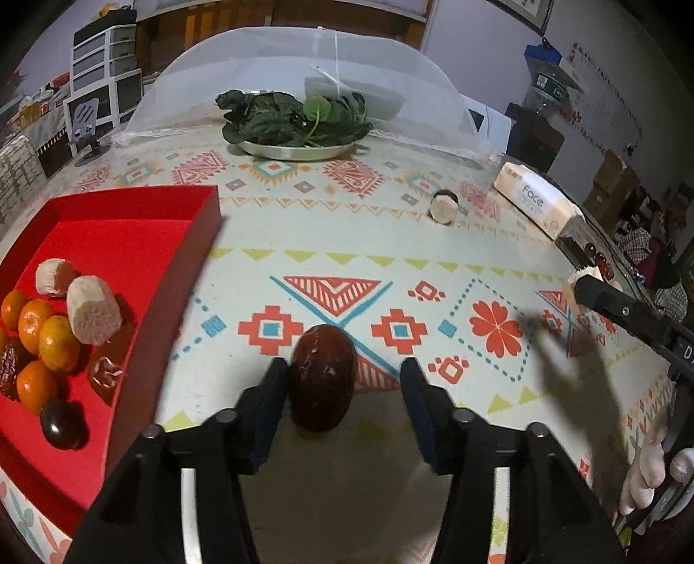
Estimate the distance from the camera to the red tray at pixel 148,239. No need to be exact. Somewhere near 17 centimeters.
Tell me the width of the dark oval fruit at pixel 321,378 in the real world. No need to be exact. About 3 centimeters.
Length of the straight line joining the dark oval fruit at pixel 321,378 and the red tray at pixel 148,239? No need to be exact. It's about 18 centimeters.
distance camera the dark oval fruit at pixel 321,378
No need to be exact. Looks like 11 centimeters.
